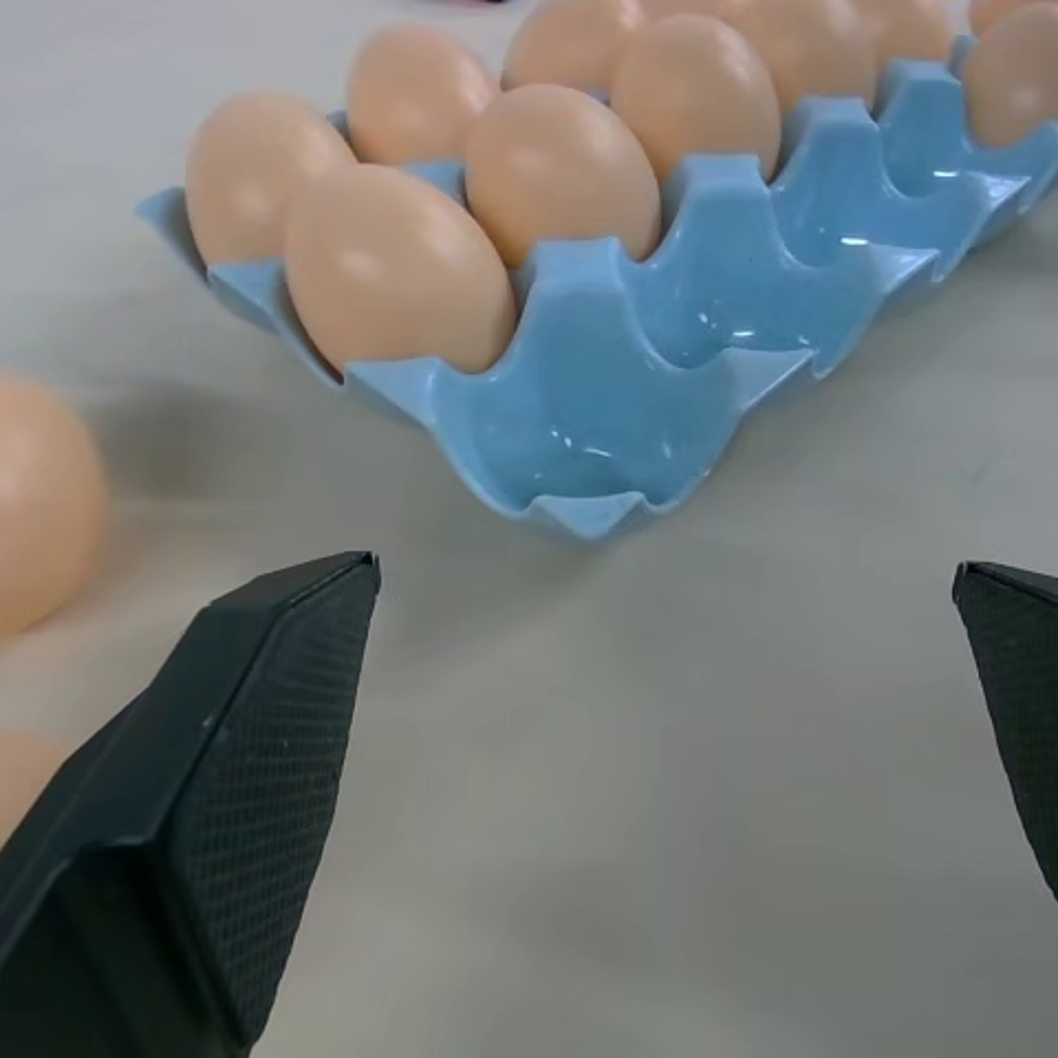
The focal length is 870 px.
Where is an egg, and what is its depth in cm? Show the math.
Pixel: (263, 142)
Opposite edges: (196, 242), (307, 105)
Size in the image = sqrt((307 - 196)^2 + (242 - 105)^2) = 176 px
True size: about 4.0 cm
Depth = focal length * true size / size in the image = 870 * 4.0 / 176 = 19.8 cm
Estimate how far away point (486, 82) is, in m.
0.210
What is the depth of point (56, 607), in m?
0.162
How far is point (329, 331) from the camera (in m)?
0.174
